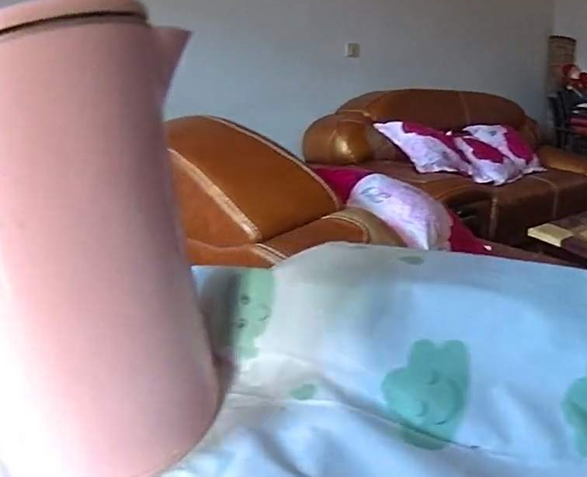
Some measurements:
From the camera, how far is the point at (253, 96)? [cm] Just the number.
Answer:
242.6
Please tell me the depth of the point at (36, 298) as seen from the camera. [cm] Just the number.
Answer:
16.7
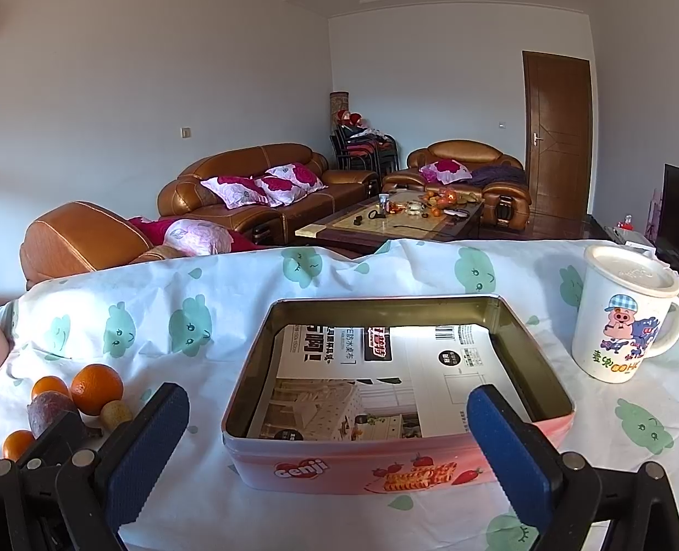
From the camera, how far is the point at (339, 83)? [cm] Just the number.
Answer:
422.1
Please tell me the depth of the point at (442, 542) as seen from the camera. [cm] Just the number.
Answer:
12.7
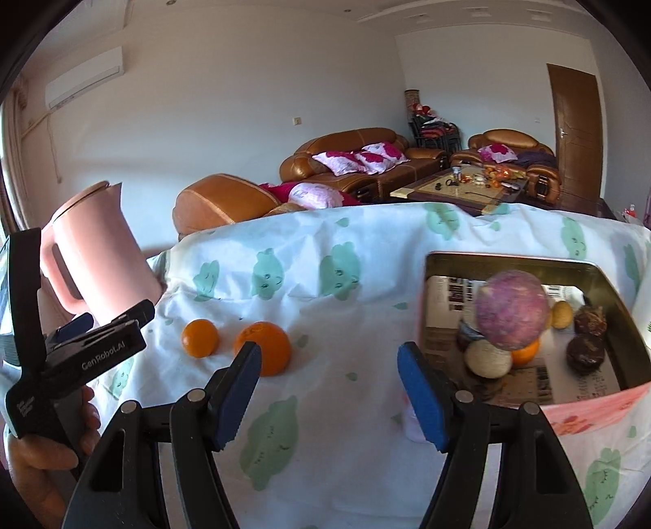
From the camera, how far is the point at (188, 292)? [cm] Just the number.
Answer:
31.1
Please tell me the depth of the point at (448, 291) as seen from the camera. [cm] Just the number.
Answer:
21.7
